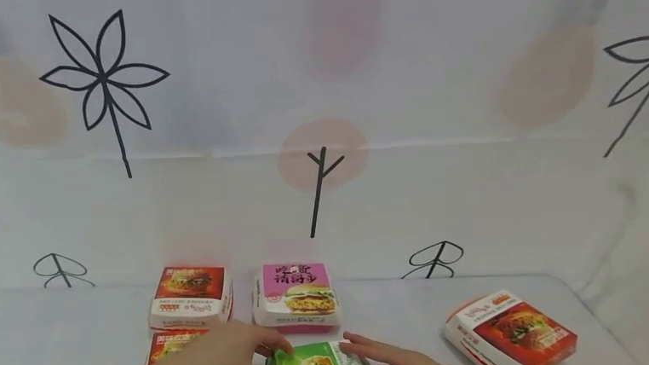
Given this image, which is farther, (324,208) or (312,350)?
(324,208)

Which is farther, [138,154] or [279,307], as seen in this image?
[279,307]

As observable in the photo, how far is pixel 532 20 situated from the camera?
495 millimetres

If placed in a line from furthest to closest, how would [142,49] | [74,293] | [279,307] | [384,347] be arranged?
[74,293]
[279,307]
[384,347]
[142,49]

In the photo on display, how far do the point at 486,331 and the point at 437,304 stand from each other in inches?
5.64

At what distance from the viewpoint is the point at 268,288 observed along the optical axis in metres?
0.586

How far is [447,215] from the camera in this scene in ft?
2.103

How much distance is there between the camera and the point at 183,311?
0.527 m

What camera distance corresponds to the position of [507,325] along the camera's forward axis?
0.556 meters

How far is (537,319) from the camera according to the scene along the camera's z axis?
22.52 inches

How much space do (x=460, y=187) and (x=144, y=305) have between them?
0.528 meters

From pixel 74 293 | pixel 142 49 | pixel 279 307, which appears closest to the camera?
pixel 142 49

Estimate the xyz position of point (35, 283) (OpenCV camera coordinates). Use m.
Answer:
(-0.495, 0.190, 0.594)

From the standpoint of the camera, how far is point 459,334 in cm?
57.4

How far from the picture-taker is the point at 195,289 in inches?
21.91

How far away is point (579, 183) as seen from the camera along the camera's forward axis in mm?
618

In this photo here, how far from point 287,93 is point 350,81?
74 mm

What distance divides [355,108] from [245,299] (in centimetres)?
36.9

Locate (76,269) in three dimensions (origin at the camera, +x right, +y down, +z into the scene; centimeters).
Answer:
(-41.3, 15.8, 59.3)

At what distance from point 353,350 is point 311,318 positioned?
85 millimetres

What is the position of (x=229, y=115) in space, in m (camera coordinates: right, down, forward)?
(-0.114, -0.088, 0.478)

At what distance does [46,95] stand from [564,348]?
715mm

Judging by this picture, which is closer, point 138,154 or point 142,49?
point 142,49
